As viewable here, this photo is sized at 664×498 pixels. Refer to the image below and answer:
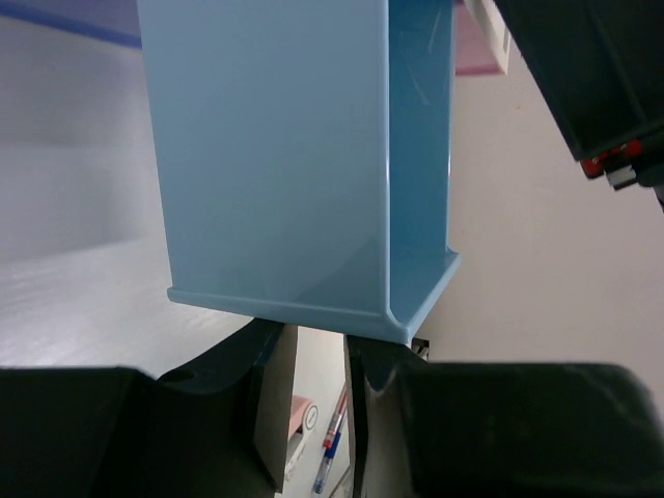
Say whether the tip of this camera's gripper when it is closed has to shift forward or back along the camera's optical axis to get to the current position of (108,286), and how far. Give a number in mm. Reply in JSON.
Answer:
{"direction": "forward", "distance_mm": 51}

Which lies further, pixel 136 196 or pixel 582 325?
pixel 582 325

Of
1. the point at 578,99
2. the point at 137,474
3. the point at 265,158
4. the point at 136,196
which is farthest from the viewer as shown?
the point at 136,196

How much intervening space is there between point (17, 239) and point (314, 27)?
0.502ft

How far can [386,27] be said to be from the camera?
0.080 meters

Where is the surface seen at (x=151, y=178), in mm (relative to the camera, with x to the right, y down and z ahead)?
(-99, -38, 218)

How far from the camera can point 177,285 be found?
0.120 meters

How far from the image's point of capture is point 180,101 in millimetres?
104

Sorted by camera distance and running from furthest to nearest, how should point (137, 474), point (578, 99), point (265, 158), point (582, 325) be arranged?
point (582, 325) → point (578, 99) → point (265, 158) → point (137, 474)

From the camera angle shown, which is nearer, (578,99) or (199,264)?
(199,264)

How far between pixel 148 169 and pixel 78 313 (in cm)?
8.0

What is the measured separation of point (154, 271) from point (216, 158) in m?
0.145

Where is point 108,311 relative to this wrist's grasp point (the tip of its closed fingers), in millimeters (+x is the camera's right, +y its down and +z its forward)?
(-107, 13, 52)

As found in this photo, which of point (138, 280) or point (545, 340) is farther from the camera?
point (545, 340)

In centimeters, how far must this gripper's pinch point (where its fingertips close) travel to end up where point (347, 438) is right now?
42.8

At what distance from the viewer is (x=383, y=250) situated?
0.088 m

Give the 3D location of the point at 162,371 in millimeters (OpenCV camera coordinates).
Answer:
(-101, 72, 236)

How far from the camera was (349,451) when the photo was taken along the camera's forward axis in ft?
1.721

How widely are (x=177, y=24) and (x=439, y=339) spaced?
32.81 inches

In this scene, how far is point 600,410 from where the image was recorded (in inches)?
1.26

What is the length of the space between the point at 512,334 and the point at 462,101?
452 millimetres

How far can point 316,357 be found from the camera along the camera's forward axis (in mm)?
417

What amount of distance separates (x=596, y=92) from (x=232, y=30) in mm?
130

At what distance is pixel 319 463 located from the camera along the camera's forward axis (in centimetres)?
44.3

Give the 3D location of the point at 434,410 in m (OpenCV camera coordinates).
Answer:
(0.009, 0.014, 0.035)

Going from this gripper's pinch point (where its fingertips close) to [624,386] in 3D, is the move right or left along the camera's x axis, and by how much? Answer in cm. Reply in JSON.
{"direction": "right", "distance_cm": 3.0}

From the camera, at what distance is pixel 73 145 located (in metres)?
0.178
